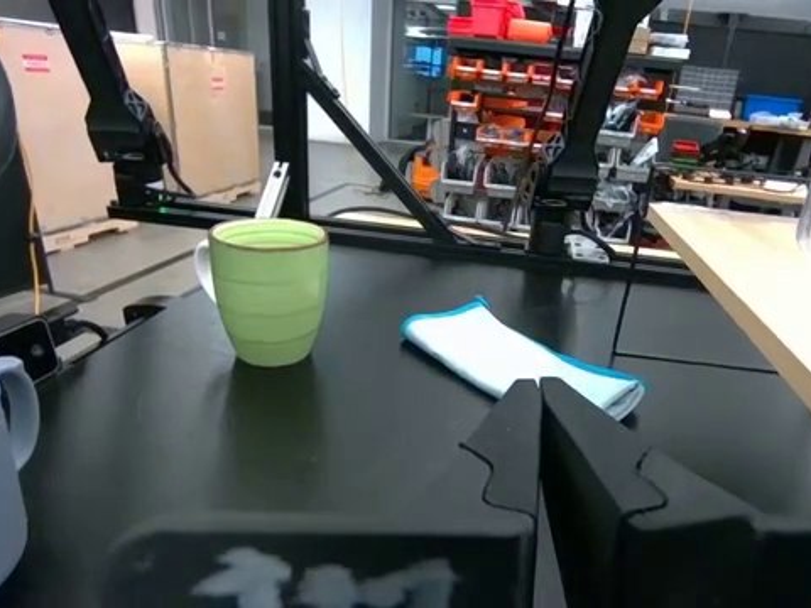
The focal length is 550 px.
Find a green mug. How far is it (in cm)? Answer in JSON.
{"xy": [264, 255], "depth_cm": 40.1}
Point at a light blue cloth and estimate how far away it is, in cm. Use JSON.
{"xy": [463, 336], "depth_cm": 49.8}
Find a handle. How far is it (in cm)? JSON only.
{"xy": [4, 369], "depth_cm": 26.4}
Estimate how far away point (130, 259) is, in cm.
237.7
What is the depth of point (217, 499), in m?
0.314
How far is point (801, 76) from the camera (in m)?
2.864
